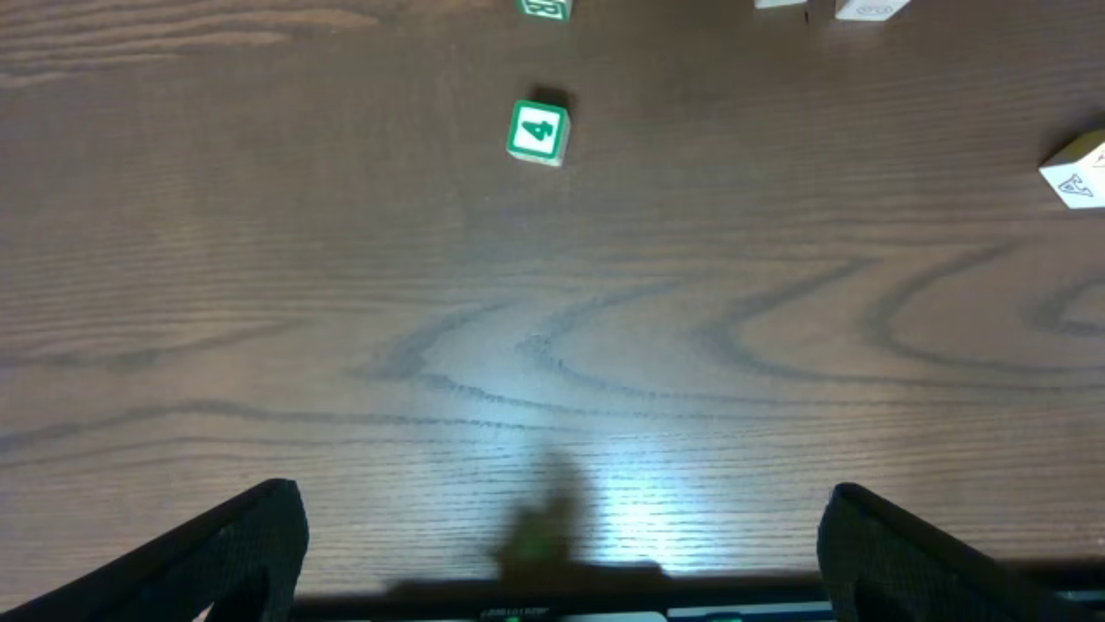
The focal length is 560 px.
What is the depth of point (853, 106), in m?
0.326
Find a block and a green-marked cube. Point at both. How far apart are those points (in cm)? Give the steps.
Block: pixel (1073, 171), depth ≈ 29.8 cm
Green-marked cube: pixel (543, 123), depth ≈ 31.6 cm
Gap across the image ≈ 28.6 cm
Depth gap = 31.6 − 29.8 = 1.8 cm
Straight-line distance = √(gap across the image² + depth gap²) = √(28.6² + 1.8²) = 28.7 cm
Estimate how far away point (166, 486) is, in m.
0.406
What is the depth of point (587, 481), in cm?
37.2
